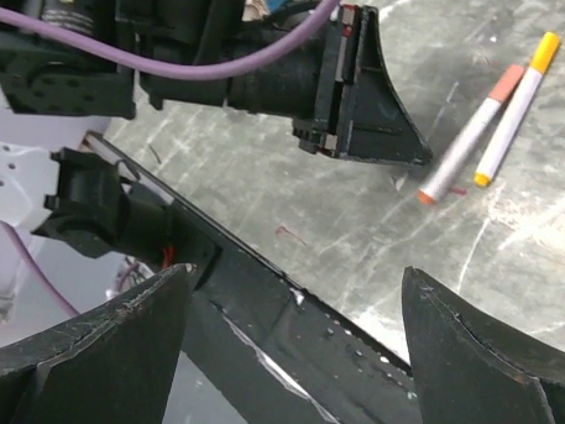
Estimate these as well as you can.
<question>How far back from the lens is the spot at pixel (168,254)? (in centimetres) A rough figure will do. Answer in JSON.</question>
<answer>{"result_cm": 54}</answer>
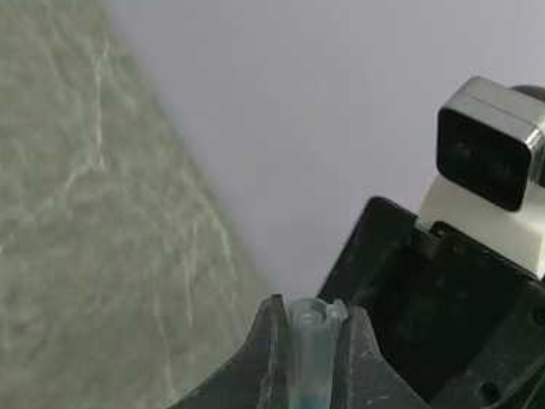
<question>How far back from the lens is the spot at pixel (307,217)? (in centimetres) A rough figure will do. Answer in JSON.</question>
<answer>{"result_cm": 79}</answer>
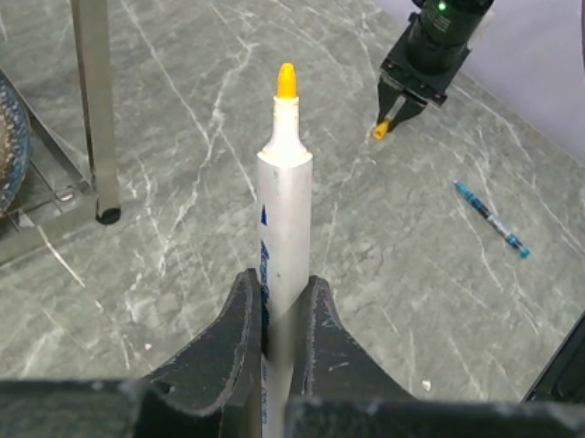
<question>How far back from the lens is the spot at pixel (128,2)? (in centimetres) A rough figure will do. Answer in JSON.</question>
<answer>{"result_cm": 71}</answer>
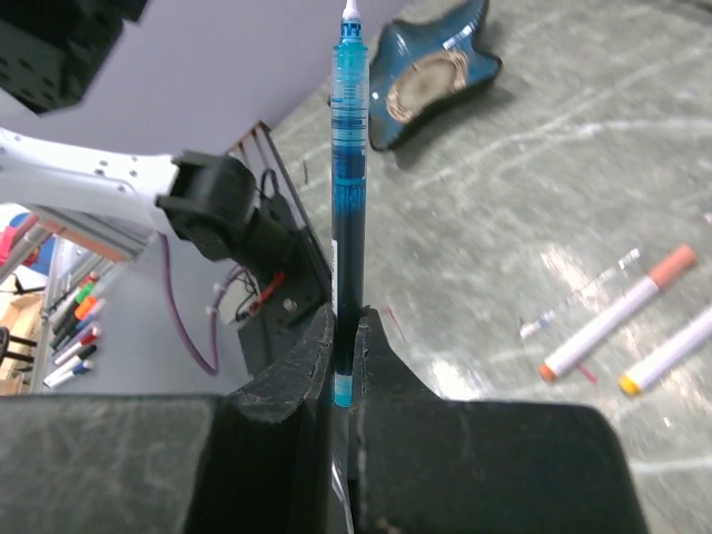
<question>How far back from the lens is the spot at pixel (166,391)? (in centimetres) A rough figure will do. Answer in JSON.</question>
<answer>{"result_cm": 52}</answer>
